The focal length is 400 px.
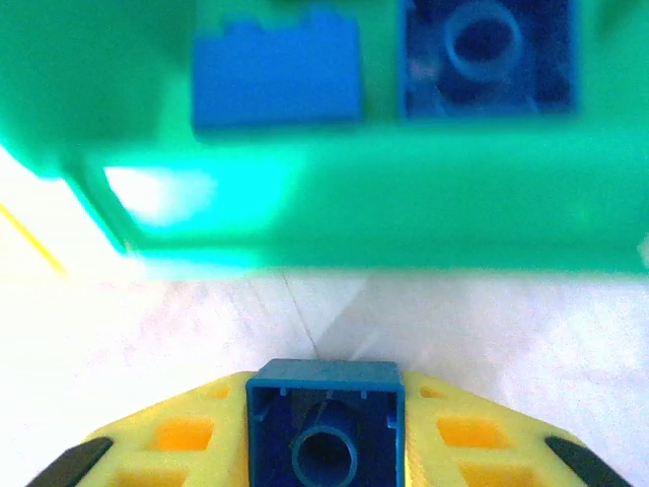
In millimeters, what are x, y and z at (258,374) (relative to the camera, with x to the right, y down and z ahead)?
(-13, 28, 84)

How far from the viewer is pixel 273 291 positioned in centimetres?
10.6

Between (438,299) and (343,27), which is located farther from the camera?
(438,299)

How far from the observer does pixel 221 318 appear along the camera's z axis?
109 millimetres

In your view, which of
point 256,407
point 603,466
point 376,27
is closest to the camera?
point 603,466

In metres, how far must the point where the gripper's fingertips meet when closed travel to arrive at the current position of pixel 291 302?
0.025

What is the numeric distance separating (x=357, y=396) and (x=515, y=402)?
3.8cm

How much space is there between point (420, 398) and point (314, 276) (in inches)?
1.59

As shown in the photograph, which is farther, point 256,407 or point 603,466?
point 256,407

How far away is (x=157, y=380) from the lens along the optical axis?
0.111 m

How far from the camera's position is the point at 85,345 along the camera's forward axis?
4.59 inches

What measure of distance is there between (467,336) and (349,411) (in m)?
0.034

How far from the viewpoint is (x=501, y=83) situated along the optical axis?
0.076m

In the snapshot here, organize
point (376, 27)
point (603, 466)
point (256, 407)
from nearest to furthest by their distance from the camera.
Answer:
1. point (603, 466)
2. point (256, 407)
3. point (376, 27)

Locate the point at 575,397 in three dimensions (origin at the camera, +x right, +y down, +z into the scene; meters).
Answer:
(0.059, 0.035, 0.091)

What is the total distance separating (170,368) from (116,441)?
5.0 centimetres

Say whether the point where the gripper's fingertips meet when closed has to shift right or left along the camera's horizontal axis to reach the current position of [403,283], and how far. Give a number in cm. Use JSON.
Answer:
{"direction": "right", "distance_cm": 1.9}

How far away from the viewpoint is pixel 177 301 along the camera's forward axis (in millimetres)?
111

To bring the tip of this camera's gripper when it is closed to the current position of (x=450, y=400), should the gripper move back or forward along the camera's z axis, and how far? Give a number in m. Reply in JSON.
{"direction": "back", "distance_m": 0.018}

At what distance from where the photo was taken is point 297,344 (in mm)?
104

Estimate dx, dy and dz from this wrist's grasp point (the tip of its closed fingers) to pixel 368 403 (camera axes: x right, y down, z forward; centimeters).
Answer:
(0.9, 0.0, -0.5)

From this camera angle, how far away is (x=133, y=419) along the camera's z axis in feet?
0.225

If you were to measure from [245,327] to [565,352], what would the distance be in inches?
3.09

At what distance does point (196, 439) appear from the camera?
7.1 cm

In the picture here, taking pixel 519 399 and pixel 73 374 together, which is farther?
pixel 73 374

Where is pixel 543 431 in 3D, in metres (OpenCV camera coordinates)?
(0.036, 0.030, 0.063)

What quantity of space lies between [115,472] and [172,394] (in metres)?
0.057
